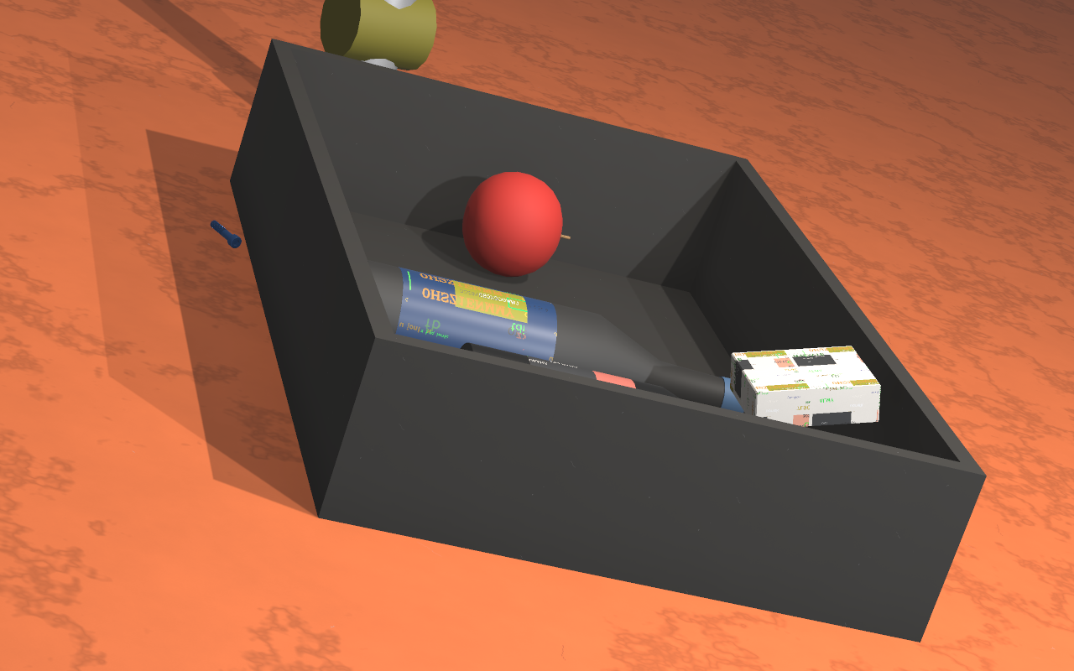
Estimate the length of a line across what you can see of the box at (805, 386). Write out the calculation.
Real size ≈ 9.7 cm
Endpoints: (733, 391), (878, 383)
Size in pixels = √((878 − 733)² + (391 − 383)²) = 145 px
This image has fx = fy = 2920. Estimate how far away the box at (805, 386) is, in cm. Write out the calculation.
Distance = focal length × real size ÷ size in pixels = 2920 × 9.7 ÷ 145 = 195.3 cm
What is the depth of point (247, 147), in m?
2.246
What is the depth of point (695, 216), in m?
2.356
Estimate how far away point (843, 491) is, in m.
1.802
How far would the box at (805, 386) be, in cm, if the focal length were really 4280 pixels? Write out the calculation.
Distance = focal length × real size ÷ size in pixels = 4280 × 9.7 ÷ 145 = 286.3 cm
